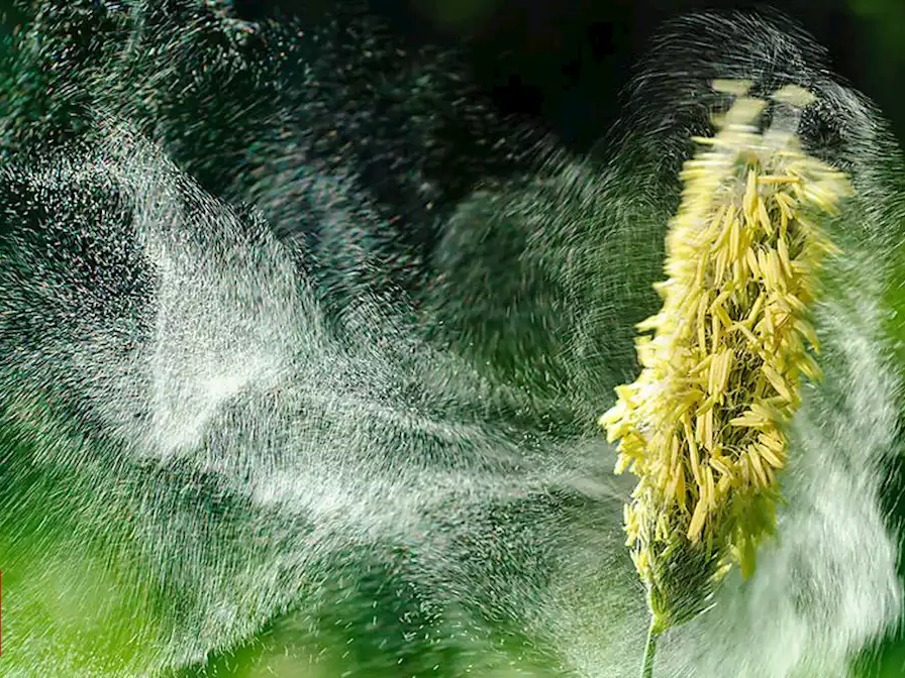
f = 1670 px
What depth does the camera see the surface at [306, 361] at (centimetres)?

28 centimetres.

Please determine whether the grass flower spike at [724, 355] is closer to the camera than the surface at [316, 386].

Yes.

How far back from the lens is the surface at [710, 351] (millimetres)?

196 millimetres.

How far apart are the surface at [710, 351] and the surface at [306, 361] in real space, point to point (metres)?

0.11 metres.

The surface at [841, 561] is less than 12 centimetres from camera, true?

No.

